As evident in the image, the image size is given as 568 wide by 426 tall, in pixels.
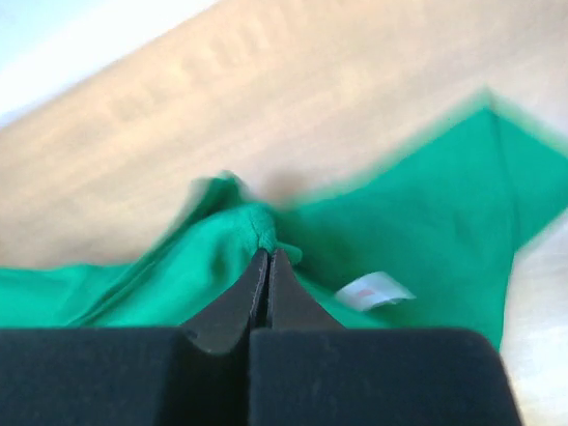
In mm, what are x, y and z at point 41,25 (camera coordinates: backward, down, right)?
(-389, -182, -236)

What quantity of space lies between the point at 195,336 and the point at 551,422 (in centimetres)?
29.8

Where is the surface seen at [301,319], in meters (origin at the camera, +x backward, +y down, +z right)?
(-0.085, 0.022, 0.004)

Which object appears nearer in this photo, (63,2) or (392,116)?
(392,116)

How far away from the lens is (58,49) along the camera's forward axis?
1.407 ft

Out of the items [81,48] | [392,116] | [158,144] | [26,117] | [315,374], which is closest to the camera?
[315,374]

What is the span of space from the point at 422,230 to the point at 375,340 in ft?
0.933

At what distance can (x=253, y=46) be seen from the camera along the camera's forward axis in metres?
0.360

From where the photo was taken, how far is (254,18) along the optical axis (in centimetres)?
36.1

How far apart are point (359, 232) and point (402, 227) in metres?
0.034

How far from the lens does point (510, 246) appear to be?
279mm

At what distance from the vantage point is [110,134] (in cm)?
42.3

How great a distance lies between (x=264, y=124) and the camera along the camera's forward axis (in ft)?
1.163

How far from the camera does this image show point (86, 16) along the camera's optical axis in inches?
15.41

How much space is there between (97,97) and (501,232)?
1.328 feet

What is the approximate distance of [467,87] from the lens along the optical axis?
29.2 centimetres

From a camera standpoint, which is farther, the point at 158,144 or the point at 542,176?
the point at 158,144

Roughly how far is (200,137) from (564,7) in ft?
0.979

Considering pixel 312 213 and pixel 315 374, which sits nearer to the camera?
pixel 315 374

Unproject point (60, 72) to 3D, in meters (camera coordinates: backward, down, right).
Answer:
(-0.453, -0.159, -0.252)

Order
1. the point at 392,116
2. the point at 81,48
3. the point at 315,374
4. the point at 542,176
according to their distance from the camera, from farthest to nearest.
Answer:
the point at 81,48 → the point at 392,116 → the point at 542,176 → the point at 315,374

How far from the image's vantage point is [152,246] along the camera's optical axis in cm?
39.2

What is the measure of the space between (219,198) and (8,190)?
0.988 feet
